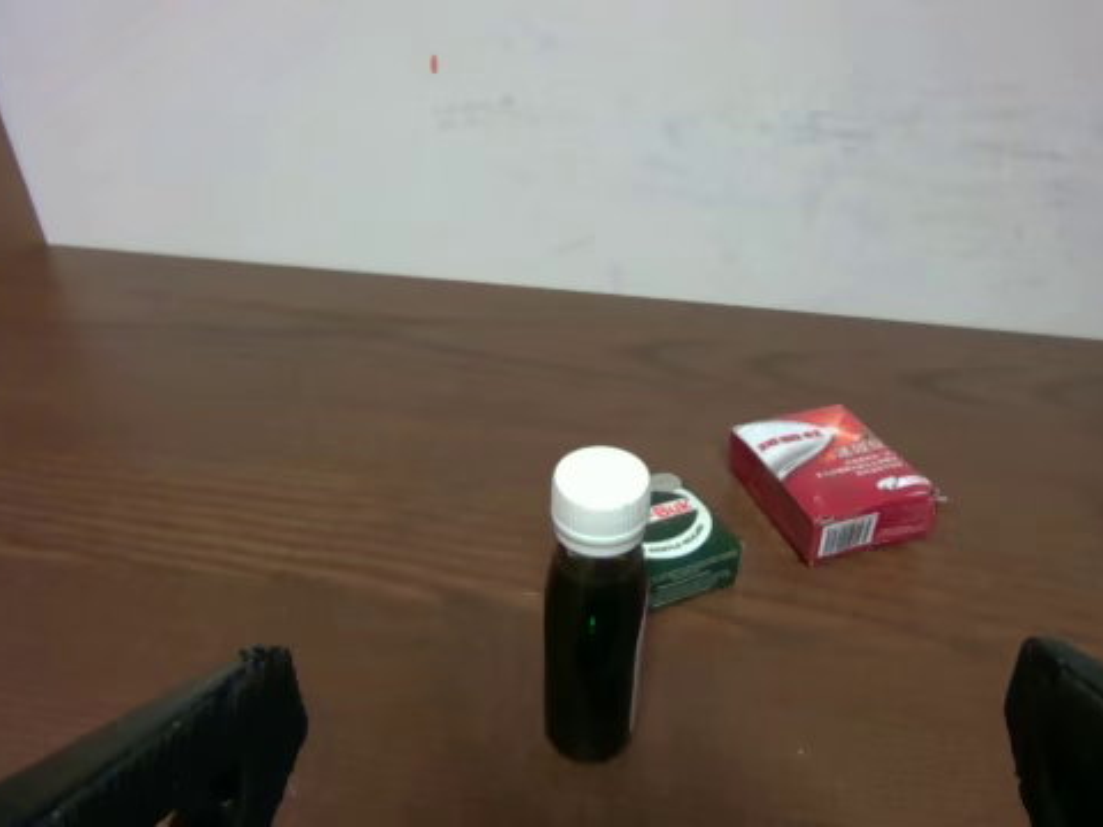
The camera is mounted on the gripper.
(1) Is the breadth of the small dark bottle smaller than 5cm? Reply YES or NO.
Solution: YES
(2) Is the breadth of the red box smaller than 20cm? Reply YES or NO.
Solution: YES
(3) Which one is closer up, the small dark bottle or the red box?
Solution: small dark bottle
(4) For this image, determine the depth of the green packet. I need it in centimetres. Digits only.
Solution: 32.4
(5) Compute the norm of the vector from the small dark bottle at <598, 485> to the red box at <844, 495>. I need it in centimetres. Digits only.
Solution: 17.6
